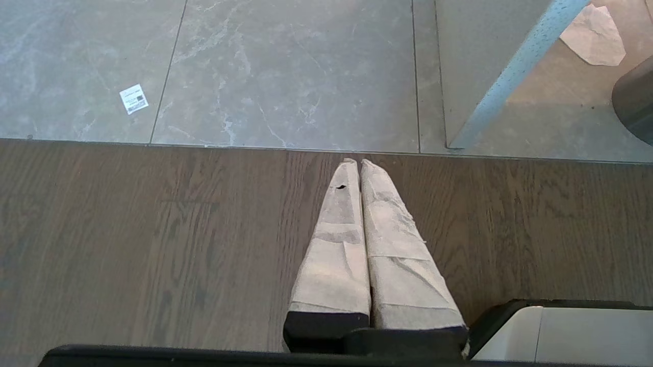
- depth reading for the spot at pixel (106,104): 82 cm
- additional distance the spot at pixel (294,48) beyond the spot at pixel (129,325): 23 cm
- direct distance the spot at pixel (584,193)–the spot at pixel (61,144): 121 cm
